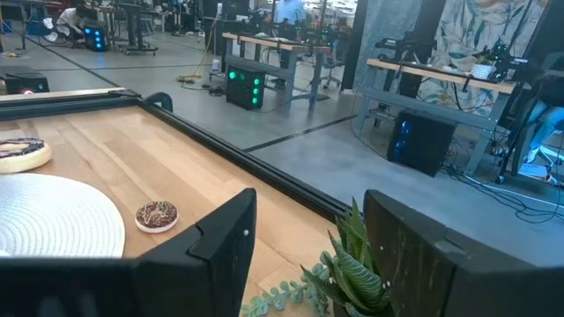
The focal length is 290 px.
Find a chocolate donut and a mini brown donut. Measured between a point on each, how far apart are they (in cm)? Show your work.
Chocolate donut: at (24, 151), depth ≈ 41.8 cm
Mini brown donut: at (157, 214), depth ≈ 34.7 cm
Gap in the image plane ≈ 24.0 cm
Depth gap = 41.8 - 34.7 = 7.1 cm
Distance = √(gap in the image plane² + depth gap²) = √(24.0² + 7.1²) = 25.0 cm
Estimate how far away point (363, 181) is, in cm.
218.9
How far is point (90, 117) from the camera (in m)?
0.63
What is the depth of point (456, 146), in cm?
253.0
